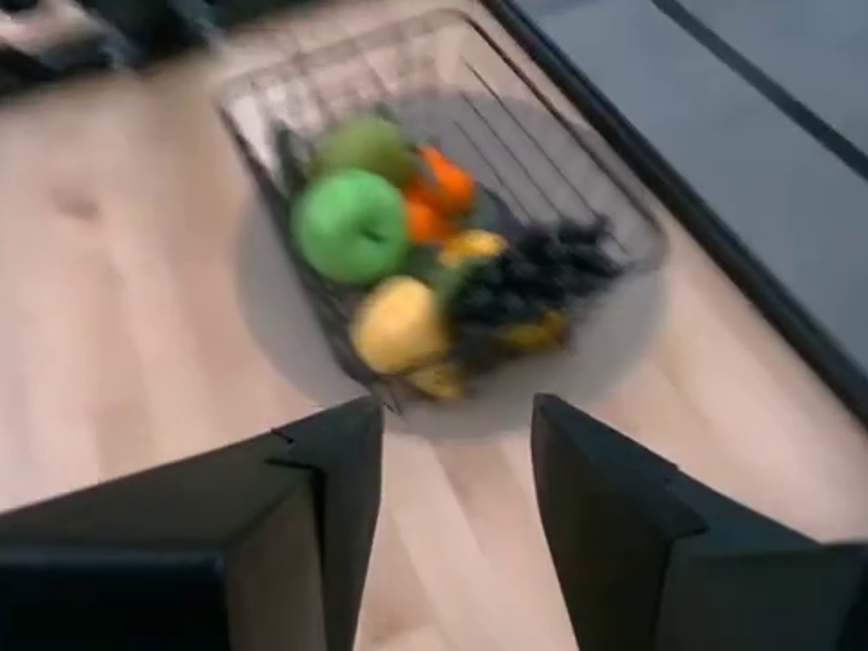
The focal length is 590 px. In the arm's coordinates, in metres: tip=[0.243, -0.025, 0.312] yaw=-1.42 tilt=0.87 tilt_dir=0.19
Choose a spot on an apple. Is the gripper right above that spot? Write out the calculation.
Apple: at (348, 217)
Where the gripper would land: (428, 584)
Offset right in the picture ≈ -0.048 m
Offset up in the picture ≈ 0.223 m
Picture right, in the arm's axes = (cos(yaw), sin(yaw)) = (cos(-1.42), sin(-1.42)) = (0.150, -0.989)
Picture up, in the arm's axes = (-sin(yaw), cos(yaw)) = (0.989, 0.150)
Move = offset right × picture right + offset up × picture up = -0.048 × (0.150, -0.989) + 0.223 × (0.989, 0.150) = (0.213, 0.081) m
Goal = tip + move = (0.243, -0.025) + (0.213, 0.081) = (0.456, 0.056) m
Length of the move = √(0.213² + 0.081²) = 0.228 m
Lined up (within 0.02 m)? 0.228 ≥ 0.02, so no
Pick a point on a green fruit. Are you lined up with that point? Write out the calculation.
Green fruit: at (364, 145)
Where the gripper would land: (428, 584)
Offset right in the picture ≈ -0.040 m
Offset up in the picture ≈ 0.303 m
Picture right, in the arm's axes = (cos(yaw), sin(yaw)) = (cos(-1.42), sin(-1.42)) = (0.150, -0.989)
Picture up, in the arm's axes = (-sin(yaw), cos(yaw)) = (0.989, 0.150)
Move = offset right × picture right + offset up × picture up = -0.040 × (0.150, -0.989) + 0.303 × (0.989, 0.150) = (0.294, 0.085) m
Goal = tip + move = (0.243, -0.025) + (0.294, 0.085) = (0.537, 0.060) m
Length of the move = √(0.294² + 0.085²) = 0.306 m
Lined up (within 0.02 m)? 0.306 ≥ 0.02, so no
